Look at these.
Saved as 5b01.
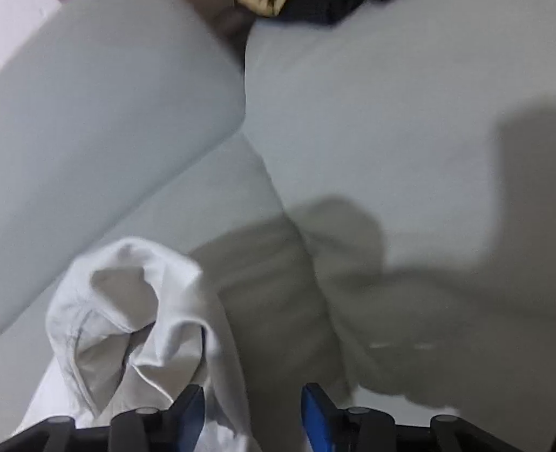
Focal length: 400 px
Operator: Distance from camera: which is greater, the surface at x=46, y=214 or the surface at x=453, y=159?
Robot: the surface at x=46, y=214
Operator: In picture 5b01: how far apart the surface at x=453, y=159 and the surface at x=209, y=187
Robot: about 205 millimeters
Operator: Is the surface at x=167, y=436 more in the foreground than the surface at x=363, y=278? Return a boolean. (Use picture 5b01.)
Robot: true
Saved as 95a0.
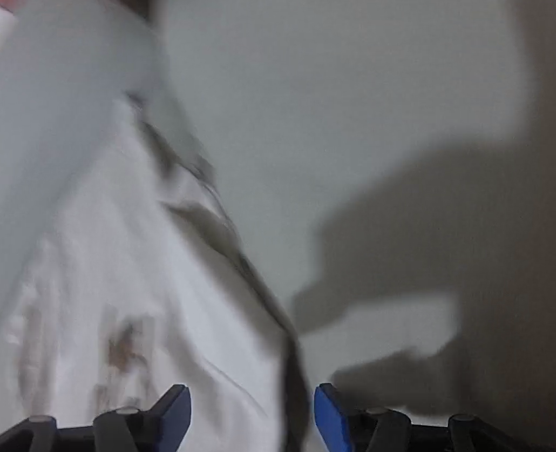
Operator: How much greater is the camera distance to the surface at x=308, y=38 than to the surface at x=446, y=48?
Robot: about 60 millimeters
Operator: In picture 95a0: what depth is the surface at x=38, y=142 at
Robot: about 467 millimeters
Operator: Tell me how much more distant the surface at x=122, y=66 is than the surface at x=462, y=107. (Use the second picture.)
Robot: about 310 millimeters
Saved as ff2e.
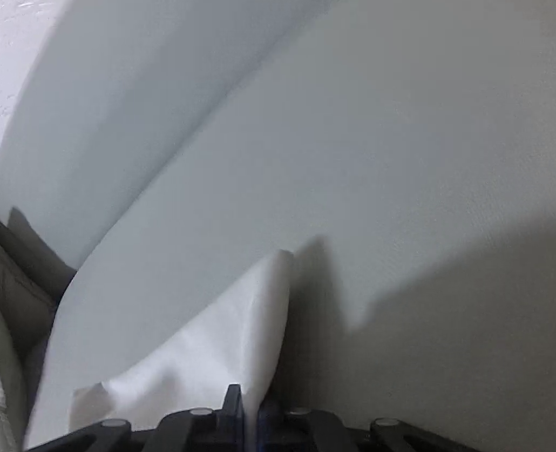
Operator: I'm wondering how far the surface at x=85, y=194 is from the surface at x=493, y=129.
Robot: about 577 millimeters
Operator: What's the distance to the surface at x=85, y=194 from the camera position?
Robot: about 576 millimeters
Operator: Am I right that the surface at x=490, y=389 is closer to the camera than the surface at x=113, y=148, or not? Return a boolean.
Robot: true
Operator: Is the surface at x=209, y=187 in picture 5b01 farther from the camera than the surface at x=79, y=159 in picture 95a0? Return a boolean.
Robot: false
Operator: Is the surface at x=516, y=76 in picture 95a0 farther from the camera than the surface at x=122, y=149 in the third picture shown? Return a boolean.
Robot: false
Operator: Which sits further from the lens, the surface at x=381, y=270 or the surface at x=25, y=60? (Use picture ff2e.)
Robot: the surface at x=25, y=60
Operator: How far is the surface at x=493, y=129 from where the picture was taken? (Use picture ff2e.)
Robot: about 153 millimeters
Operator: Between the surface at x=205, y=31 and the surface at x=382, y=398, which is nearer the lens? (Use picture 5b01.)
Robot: the surface at x=382, y=398
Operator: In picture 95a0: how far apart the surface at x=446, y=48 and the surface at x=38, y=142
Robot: about 512 millimeters
